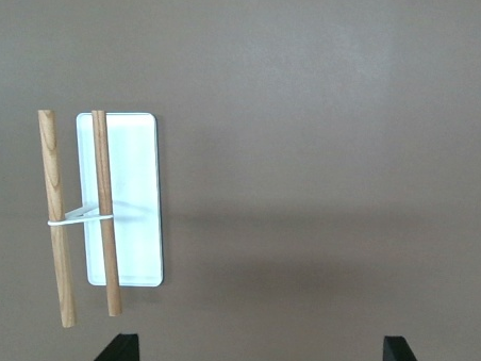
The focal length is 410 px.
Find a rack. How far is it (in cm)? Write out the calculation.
Location: (105, 208)
Opposite edges: (96, 111), (114, 316)
Size in pixels = √((114 − 96)² + (316 − 111)²) = 206 px
True size ≈ 23.6 cm
Depth = focal length × true size ÷ size in pixels = 410 × 23.6 ÷ 206 = 47.0 cm
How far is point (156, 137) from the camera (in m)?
0.549
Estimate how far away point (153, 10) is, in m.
0.525
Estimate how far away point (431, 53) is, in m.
0.516
